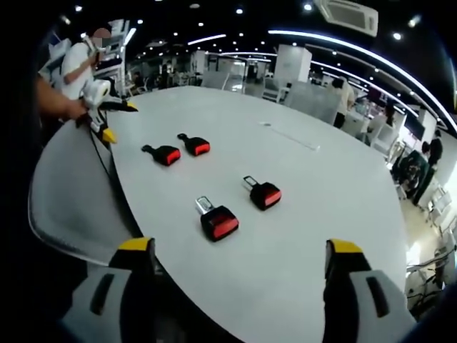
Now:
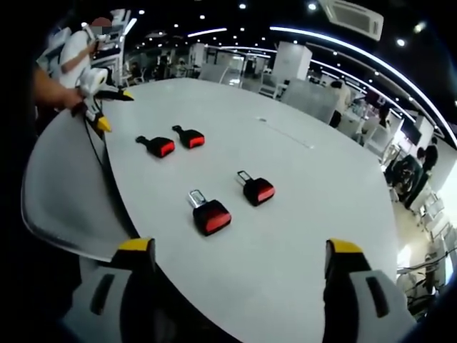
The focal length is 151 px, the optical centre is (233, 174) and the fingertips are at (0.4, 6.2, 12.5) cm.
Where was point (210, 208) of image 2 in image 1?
[217, 214]
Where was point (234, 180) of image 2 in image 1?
[241, 185]
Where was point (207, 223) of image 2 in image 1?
[214, 229]
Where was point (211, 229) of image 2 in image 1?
[219, 234]
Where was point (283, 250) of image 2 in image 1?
[290, 253]
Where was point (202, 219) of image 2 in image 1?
[210, 225]
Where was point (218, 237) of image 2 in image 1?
[226, 243]
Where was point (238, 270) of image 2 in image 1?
[246, 274]
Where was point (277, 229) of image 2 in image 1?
[284, 232]
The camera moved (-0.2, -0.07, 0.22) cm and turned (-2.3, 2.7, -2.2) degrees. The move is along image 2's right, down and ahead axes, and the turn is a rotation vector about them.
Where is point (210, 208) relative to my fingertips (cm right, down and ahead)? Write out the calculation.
Match in image 1: (217, 214)
Lens distortion: small
With the camera's turn undone = (217, 214) rotated by (2.3, -2.7, 2.2) degrees = (209, 207)
Disparity in x = 209 - 210 = -1 px, too small to triangulate
Depth by eye ≈ 22.9 cm
Right of the camera ≈ -3.7 cm
Down from the camera ≈ 5.2 cm
Offset = (right, down, depth) - fingertips = (-3.7, 5.2, 22.9) - (0.4, 6.2, 12.5) = (-4.1, -1.0, 10.4) cm
Between the fingers? no
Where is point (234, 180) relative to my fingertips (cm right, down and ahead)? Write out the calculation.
Match in image 1: (241, 185)
Lens distortion: small
With the camera's turn undone = (241, 185) rotated by (2.3, -2.7, 2.2) degrees = (234, 179)
Disparity in y = 179 - 180 = -1 px, too small to triangulate
Depth by eye ≈ 32.3 cm
Right of the camera = (x - centre x) · depth / focal length = (234 - 233) · 32.3 / 151 = 0.2 cm
Down from the camera = (y - centre y) · depth / focal length = (180 - 174) · 32.3 / 151 = 1.3 cm
Offset = (right, down, depth) - fingertips = (0.2, 1.3, 32.3) - (0.4, 6.2, 12.5) = (-0.2, -4.9, 19.8) cm
Between the fingers? no
